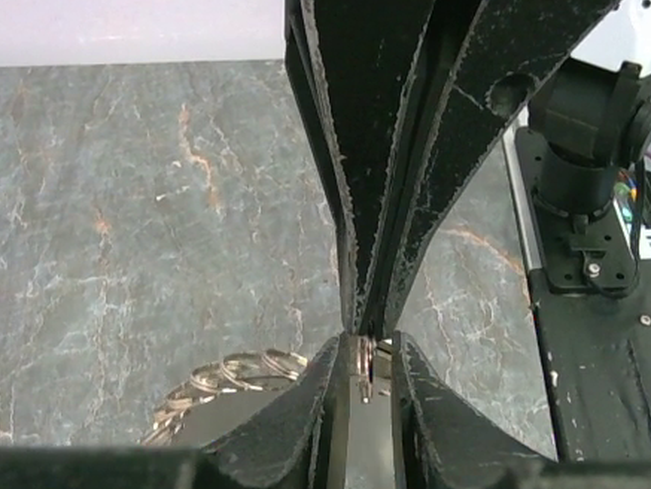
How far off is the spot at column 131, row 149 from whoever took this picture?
24.0 in
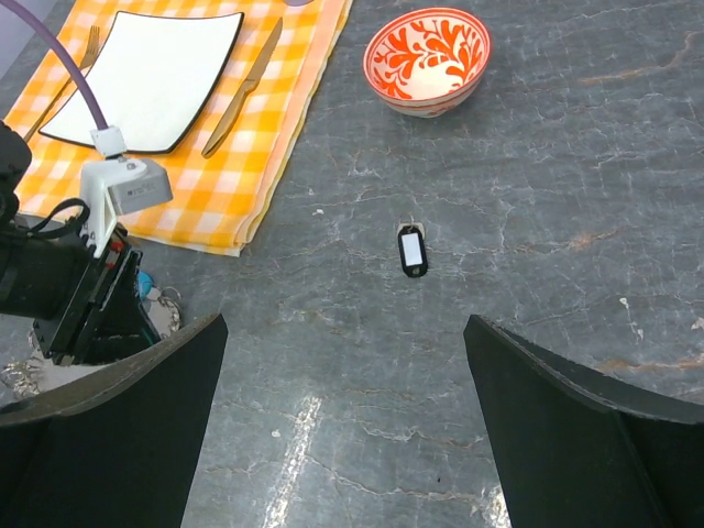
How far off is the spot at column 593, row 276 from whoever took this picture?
13.1 in
